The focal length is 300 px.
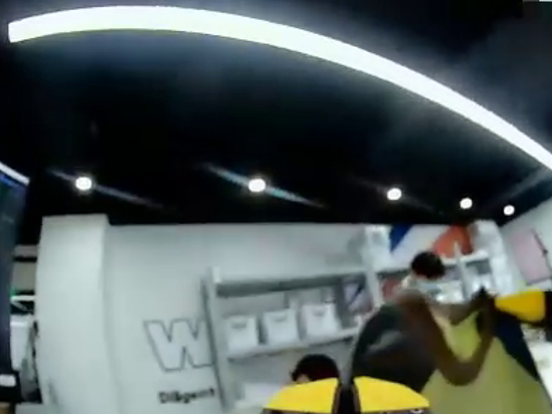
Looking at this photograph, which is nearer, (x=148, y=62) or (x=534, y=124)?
(x=148, y=62)

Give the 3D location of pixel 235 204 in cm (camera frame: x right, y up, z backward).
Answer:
(-45.4, 3.0, -337.3)

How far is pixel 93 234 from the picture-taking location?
8.033 ft

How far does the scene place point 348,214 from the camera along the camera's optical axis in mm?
3748

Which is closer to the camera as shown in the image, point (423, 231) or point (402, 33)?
point (402, 33)

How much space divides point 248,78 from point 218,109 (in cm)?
39.8

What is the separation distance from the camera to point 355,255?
3139 mm

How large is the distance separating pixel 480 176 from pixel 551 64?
2147mm

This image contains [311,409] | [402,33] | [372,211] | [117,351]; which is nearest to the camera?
[311,409]

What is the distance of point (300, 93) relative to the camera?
246.8 centimetres

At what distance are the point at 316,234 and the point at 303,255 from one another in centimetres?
34.9

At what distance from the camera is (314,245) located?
3.493m

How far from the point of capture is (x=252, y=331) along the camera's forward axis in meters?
2.227

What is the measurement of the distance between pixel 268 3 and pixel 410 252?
11.362 ft

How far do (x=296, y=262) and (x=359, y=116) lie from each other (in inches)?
66.83

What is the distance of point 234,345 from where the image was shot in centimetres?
212.4

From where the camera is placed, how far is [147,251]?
9.227 ft

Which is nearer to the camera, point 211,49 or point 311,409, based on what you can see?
point 311,409

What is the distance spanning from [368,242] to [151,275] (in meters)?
2.206

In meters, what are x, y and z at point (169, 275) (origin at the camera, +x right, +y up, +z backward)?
(-1.069, -0.627, -2.780)

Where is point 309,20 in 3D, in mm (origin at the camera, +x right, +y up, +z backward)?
(153, 1321, -1819)

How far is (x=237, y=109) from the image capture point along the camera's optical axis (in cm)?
254.8

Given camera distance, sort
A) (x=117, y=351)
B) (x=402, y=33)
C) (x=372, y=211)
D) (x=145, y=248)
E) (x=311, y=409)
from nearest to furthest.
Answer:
(x=311, y=409), (x=402, y=33), (x=117, y=351), (x=145, y=248), (x=372, y=211)
